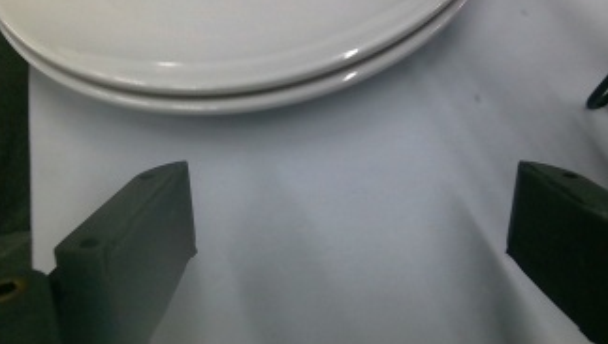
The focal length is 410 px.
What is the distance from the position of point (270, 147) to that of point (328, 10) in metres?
0.05

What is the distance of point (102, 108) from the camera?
0.490ft

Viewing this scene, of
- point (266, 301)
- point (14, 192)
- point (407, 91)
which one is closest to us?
point (266, 301)

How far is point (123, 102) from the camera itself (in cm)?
12.4

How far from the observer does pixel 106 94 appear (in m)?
0.12

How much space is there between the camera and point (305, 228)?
123mm

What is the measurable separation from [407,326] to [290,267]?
0.116 ft

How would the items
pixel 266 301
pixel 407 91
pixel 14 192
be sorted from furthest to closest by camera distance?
pixel 14 192
pixel 407 91
pixel 266 301

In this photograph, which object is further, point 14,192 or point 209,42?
point 14,192

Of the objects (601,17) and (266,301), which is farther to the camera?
(601,17)

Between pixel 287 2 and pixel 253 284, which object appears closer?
pixel 253 284

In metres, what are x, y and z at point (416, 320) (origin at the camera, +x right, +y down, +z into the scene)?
(0.030, 0.039, 0.109)

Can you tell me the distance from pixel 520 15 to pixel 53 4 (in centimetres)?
17.4

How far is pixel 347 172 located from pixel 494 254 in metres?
0.05

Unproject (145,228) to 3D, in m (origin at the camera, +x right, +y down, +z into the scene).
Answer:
(-0.027, 0.010, 0.071)

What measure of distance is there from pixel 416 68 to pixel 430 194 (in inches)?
1.89

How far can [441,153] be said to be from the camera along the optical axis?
0.13 meters

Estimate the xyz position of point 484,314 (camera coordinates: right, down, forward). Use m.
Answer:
(0.048, 0.038, 0.108)

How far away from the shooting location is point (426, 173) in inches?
4.97

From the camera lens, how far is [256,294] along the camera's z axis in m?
0.12

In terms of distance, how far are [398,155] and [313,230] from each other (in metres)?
0.04

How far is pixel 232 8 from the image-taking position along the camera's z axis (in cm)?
15.2

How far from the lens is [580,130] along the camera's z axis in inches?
4.99
